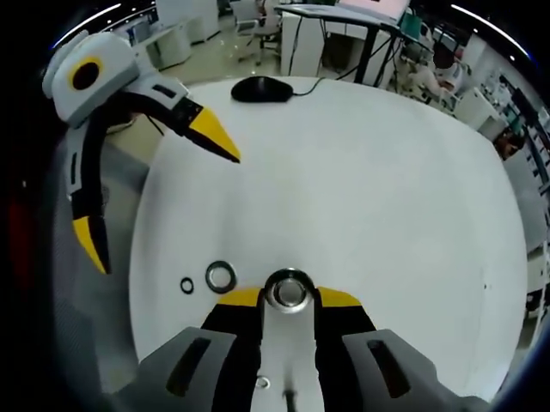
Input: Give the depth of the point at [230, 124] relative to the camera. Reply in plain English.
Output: I'd estimate 10.1 in.
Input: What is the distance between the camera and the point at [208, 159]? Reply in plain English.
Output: Approximately 9.1 in.
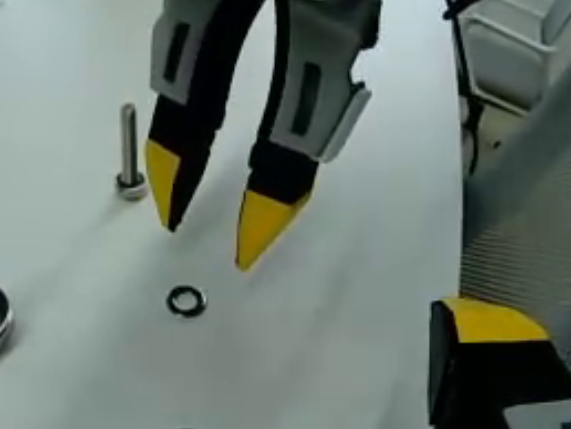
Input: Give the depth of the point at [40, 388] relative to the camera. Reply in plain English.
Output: I'd estimate 6.8 in.
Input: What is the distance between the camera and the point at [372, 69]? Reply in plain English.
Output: Approximately 19.5 in.
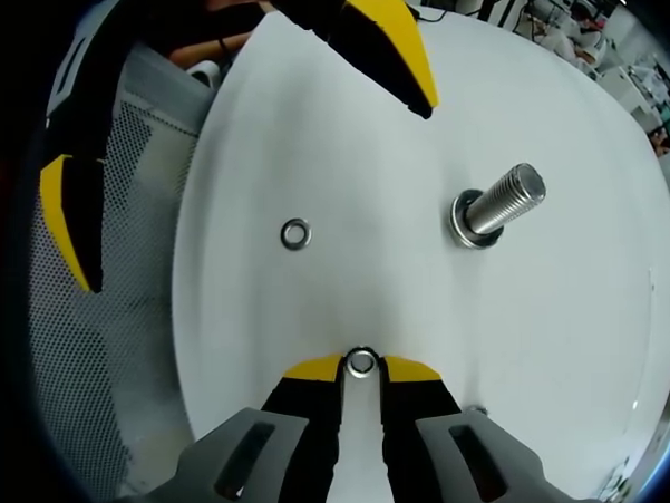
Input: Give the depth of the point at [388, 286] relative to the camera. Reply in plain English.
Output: I'd estimate 5.1 in.
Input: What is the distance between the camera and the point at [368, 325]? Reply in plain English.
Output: Approximately 5.0 in.
